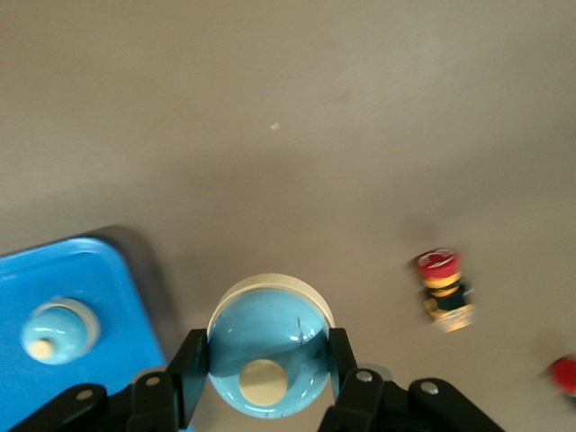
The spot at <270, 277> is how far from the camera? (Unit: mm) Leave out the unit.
168
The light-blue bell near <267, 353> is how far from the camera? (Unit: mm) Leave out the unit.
139
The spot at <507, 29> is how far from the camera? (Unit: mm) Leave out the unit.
309
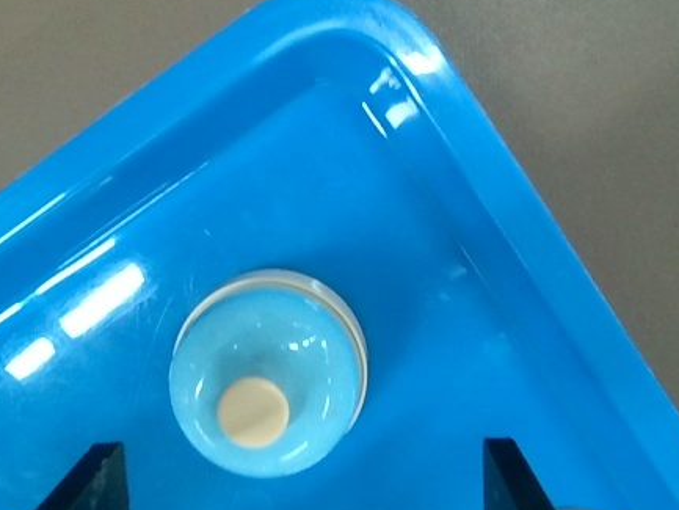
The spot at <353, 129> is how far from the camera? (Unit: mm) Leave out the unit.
197
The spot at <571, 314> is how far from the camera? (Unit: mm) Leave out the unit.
174
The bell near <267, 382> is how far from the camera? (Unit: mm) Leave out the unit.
167
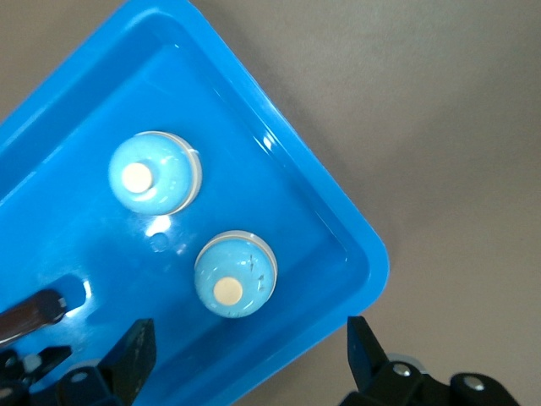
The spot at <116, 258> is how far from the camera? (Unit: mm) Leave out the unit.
268
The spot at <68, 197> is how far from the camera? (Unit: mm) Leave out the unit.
261
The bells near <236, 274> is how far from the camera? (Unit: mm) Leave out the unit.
226
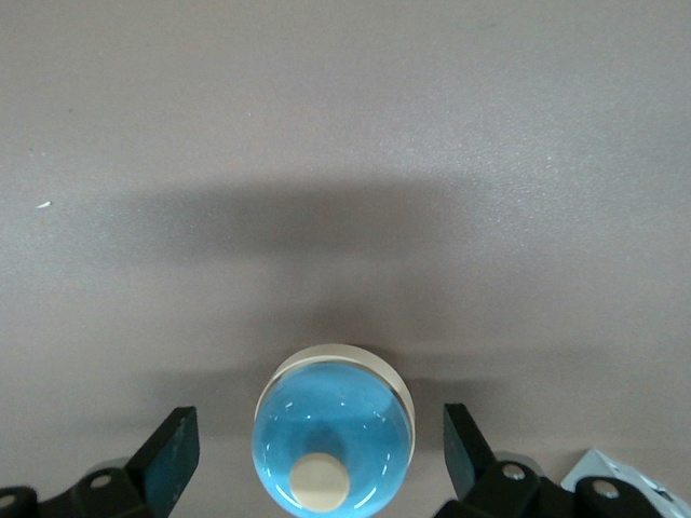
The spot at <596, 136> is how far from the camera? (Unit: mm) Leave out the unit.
146
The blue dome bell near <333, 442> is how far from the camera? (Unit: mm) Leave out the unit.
130
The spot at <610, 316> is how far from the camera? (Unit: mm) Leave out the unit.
154
